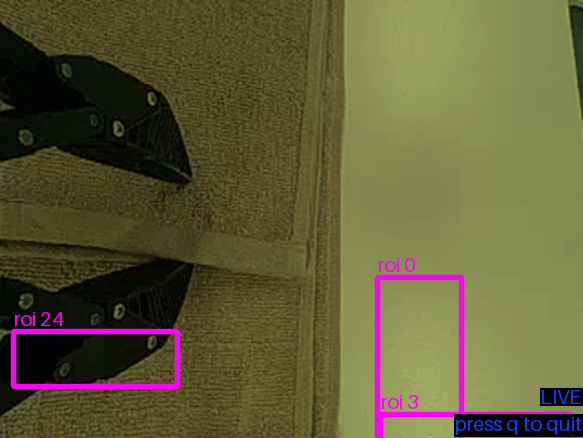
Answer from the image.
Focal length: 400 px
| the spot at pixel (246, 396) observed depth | 20.2 centimeters |
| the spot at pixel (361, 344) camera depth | 23.4 centimeters |
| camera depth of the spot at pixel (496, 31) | 30.6 centimeters |
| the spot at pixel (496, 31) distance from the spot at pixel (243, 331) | 30.2 centimeters |
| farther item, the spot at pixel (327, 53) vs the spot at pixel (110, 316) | the spot at pixel (327, 53) |
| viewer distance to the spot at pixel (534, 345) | 27.0 centimeters |
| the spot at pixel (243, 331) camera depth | 20.8 centimeters |
